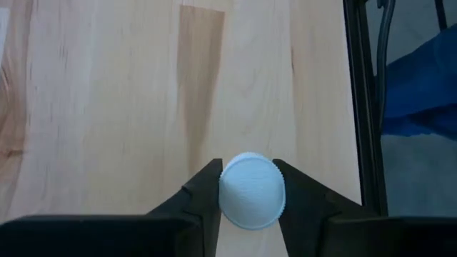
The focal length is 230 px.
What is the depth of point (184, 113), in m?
0.147
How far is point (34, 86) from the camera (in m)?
0.128
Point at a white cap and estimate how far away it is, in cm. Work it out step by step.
Pixel: (251, 182)
Edges: (252, 153), (252, 229)
Apparent size = 229 - 153 = 76 px
True size ≈ 2.7 cm
Distance from the camera = focal length · true size / apparent size = 230 · 2.7 / 76 = 8.2 cm
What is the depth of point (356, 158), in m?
0.172
